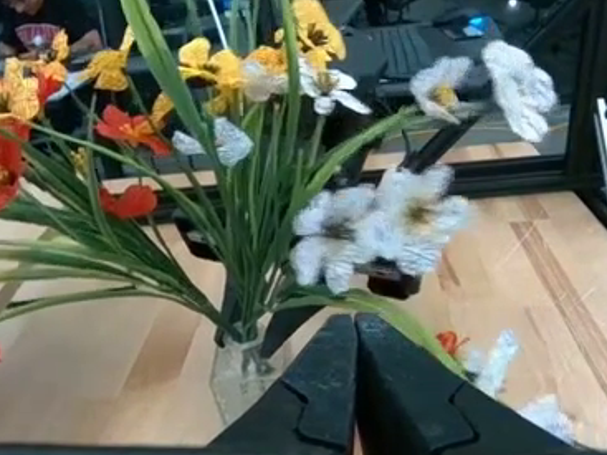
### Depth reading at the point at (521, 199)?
I'd say 66 cm.

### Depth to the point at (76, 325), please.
It's roughly 54 cm from the lens.

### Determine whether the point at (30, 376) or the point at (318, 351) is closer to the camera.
The point at (318, 351) is closest.

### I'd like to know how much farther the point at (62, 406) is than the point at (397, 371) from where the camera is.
It's 36 cm farther away.

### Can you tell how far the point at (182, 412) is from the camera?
Estimated at 41 cm.

